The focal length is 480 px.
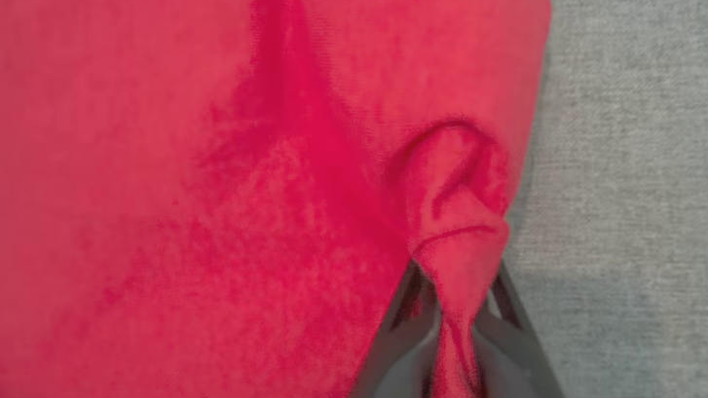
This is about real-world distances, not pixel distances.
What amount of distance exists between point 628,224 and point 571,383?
40 mm

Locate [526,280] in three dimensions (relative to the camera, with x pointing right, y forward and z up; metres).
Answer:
(0.041, 0.110, -0.020)

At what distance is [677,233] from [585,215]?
22 millimetres

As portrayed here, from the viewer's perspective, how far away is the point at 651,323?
0.328 ft

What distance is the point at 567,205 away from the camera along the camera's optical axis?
11.1 cm

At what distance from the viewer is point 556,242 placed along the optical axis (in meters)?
0.110

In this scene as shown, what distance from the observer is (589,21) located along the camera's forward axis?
121 millimetres

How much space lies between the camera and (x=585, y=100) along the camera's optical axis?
116 millimetres

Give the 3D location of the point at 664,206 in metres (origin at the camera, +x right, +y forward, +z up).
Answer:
(0.075, 0.105, -0.002)

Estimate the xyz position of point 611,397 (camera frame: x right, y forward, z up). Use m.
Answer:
(0.058, 0.099, -0.046)

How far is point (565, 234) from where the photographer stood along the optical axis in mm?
110

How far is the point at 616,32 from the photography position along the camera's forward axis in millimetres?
118

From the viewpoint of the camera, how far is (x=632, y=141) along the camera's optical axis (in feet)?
0.362

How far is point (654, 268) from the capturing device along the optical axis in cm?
10.2
